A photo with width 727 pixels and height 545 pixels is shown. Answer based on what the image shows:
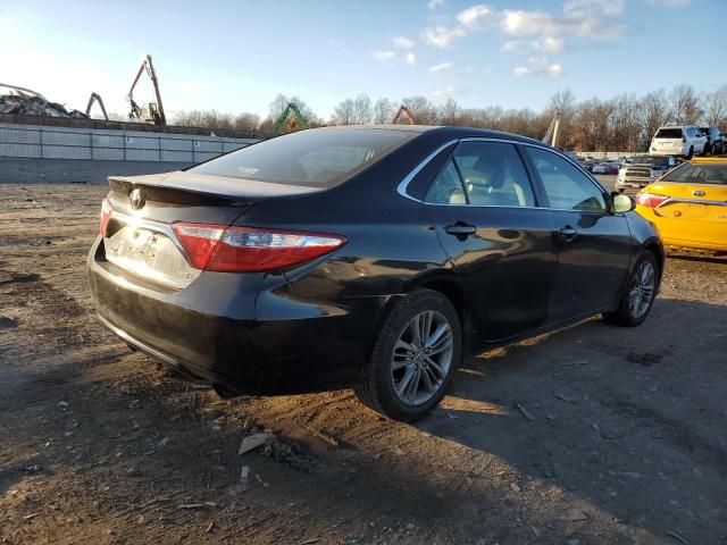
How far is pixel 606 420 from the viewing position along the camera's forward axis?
3484 millimetres

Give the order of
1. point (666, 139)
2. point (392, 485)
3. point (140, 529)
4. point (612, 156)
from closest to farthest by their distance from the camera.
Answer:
point (140, 529) < point (392, 485) < point (666, 139) < point (612, 156)

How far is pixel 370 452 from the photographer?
2.97 m

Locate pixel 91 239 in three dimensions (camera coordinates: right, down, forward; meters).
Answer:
(-3.95, -0.49, 8.41)

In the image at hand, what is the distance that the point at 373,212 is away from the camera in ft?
9.53

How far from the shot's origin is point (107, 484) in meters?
2.55

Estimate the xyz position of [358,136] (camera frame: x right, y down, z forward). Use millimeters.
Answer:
(-32, -859, 3668)

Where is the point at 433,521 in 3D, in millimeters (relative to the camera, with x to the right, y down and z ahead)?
(296, 1057, 2457)

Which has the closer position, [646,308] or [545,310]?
[545,310]

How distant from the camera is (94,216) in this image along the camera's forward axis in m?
11.1

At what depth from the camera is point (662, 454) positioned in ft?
10.2

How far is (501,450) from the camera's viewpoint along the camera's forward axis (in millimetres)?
3074

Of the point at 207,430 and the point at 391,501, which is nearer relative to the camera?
the point at 391,501

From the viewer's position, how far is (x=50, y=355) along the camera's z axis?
383cm

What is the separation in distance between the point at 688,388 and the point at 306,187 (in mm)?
3047

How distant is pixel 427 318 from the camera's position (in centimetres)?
319

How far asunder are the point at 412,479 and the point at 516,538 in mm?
549

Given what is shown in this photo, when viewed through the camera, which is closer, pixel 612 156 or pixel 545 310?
pixel 545 310

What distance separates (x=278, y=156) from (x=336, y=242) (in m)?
1.17

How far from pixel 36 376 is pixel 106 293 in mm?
890

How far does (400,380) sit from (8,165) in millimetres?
28941

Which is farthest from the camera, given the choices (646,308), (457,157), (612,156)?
(612,156)

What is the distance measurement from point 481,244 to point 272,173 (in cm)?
129
